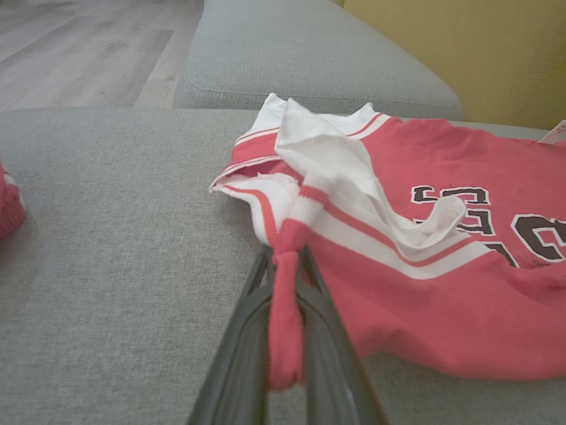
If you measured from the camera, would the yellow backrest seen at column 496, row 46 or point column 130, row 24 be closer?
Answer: The yellow backrest seen at column 496, row 46.
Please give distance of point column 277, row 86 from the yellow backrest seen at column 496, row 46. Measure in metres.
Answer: 0.436 m.
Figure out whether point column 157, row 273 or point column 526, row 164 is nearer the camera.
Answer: Point column 157, row 273.
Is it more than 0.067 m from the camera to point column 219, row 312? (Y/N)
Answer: Y.
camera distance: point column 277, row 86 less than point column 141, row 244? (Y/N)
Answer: N.
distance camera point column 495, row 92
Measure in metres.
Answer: 0.556 m.
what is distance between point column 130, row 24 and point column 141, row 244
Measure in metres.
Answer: 2.437 m.
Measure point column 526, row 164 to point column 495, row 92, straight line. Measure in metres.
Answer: 0.378 m.
